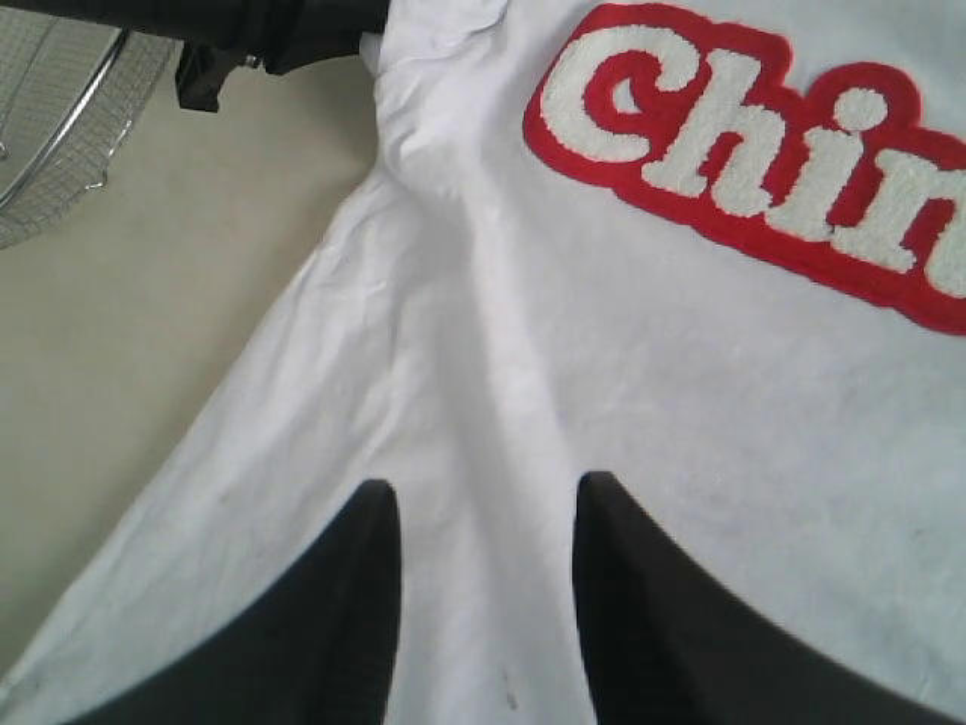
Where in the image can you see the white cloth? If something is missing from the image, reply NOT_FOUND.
(498, 379)
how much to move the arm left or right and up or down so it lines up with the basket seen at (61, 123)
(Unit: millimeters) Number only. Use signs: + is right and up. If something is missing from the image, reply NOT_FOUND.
-227, 35
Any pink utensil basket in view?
no
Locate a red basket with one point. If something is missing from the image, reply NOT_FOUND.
NOT_FOUND
